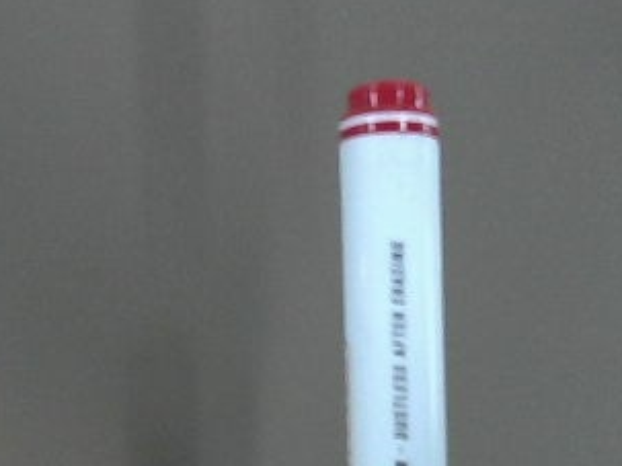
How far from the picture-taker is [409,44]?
0.816 feet

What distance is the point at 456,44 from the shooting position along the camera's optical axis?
249mm

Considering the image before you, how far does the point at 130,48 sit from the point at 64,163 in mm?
34

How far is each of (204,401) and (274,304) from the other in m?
0.03

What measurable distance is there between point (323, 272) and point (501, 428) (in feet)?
0.19

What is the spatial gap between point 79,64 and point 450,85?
94 mm

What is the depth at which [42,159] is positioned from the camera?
24.1cm

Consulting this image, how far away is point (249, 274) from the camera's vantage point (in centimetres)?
23.8

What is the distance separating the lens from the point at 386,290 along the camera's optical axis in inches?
4.94

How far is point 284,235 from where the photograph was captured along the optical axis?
0.24 metres

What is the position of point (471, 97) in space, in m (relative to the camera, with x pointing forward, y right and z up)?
(0.247, 0.041, 0.035)

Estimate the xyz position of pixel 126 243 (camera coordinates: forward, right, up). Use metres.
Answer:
(0.238, -0.046, -0.003)

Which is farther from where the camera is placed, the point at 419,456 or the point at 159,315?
the point at 159,315

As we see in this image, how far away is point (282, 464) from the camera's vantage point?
0.756 feet

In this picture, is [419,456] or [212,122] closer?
[419,456]

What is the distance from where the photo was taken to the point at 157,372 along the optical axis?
233mm

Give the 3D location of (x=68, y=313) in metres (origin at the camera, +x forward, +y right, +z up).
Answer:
(0.235, -0.060, -0.020)

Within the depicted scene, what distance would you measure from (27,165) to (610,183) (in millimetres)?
147

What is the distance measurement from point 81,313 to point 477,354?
0.10 m

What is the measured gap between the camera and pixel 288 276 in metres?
0.24
